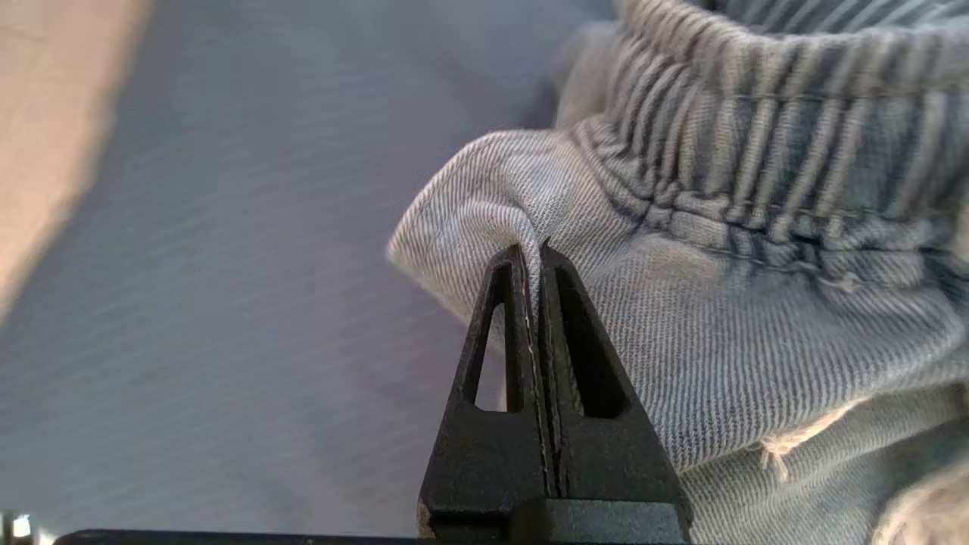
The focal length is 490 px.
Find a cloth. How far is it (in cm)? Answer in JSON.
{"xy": [230, 354], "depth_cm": 22.1}
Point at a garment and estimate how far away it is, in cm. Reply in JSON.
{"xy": [789, 224], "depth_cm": 14.3}
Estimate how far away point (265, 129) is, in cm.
23.4
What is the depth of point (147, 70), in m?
0.226
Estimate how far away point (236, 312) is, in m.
0.223
